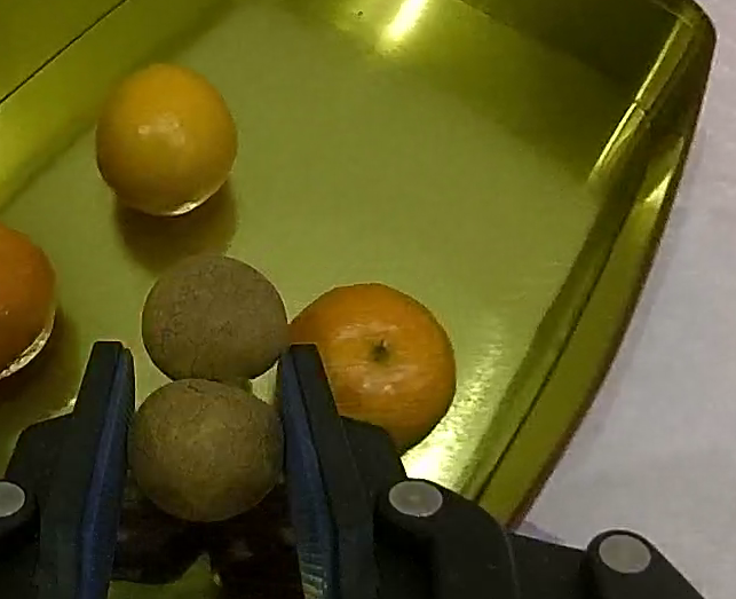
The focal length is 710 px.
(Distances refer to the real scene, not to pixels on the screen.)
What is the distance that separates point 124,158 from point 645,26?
16.1 centimetres

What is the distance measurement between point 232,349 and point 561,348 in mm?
101

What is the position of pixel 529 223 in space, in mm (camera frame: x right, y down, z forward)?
(47, -20, 200)

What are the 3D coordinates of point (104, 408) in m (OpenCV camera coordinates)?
(-0.037, 0.016, 0.095)

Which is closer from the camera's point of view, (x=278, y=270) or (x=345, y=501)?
(x=345, y=501)

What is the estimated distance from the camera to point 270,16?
0.714ft

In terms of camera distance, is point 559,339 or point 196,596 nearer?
point 196,596

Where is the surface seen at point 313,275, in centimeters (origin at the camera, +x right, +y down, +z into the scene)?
(-1.4, -0.6, 18.3)

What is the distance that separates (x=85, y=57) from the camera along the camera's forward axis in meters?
0.199

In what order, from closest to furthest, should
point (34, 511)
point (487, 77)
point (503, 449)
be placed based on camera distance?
1. point (34, 511)
2. point (503, 449)
3. point (487, 77)

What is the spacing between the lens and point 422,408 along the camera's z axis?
146mm

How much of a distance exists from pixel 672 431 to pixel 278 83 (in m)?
0.154

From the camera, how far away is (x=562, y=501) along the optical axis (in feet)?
0.552

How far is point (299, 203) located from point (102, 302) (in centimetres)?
5.9

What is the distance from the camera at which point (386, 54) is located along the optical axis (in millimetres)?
218

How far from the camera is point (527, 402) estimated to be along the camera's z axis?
17.7 centimetres

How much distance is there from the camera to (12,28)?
0.173 meters

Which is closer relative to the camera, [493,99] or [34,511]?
[34,511]

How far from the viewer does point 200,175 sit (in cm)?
16.4

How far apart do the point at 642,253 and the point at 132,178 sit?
120 millimetres

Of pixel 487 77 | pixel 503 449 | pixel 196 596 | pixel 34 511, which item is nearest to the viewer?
pixel 34 511

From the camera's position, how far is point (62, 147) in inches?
7.32
